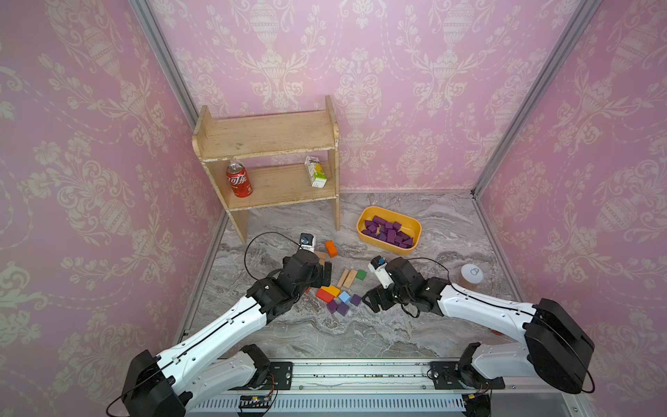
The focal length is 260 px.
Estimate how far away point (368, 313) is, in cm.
87.4
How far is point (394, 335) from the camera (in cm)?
82.8
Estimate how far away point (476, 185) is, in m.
1.234
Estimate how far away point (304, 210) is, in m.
1.167
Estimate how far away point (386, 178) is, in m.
1.208
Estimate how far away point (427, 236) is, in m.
1.077
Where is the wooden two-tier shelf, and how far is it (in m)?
(260, 161), 1.133 m
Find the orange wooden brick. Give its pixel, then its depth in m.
(332, 252), 0.999 m
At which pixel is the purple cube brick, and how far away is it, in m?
(342, 308), 0.862 m
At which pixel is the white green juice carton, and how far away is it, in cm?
(317, 178), 90.6 cm
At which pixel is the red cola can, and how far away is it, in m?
(237, 176), 0.839 m
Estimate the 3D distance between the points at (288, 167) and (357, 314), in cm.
60.7
